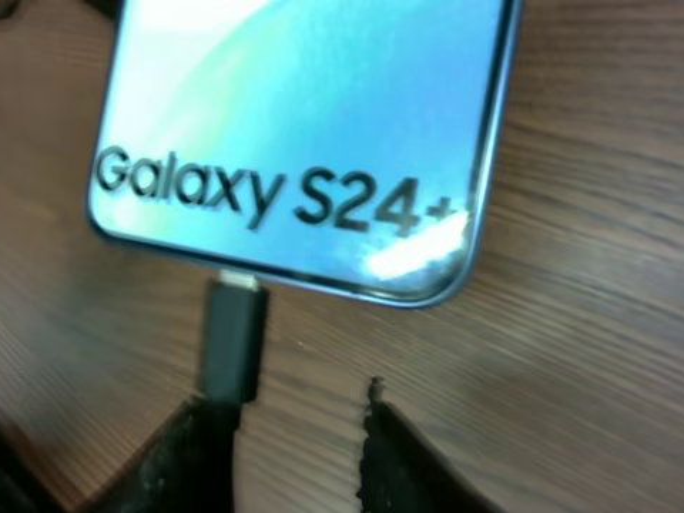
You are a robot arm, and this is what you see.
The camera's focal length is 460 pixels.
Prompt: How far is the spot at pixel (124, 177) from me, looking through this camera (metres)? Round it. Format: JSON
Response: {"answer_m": 0.09}

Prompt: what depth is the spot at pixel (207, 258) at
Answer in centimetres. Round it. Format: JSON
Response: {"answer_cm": 8}

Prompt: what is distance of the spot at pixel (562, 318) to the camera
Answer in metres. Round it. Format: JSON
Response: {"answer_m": 0.23}

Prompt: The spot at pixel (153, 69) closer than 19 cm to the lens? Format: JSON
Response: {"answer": true}

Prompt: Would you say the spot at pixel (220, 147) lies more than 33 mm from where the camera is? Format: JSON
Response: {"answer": true}

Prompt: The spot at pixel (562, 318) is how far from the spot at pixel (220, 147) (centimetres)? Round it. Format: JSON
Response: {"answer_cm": 20}

